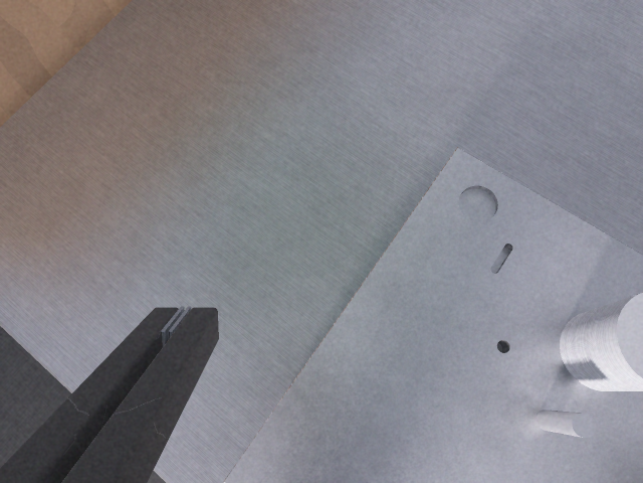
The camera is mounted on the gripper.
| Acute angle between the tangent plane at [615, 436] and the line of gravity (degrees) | 90 |
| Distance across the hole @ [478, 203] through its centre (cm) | 2 |
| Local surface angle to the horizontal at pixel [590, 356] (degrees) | 90 |
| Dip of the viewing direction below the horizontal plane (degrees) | 73 |
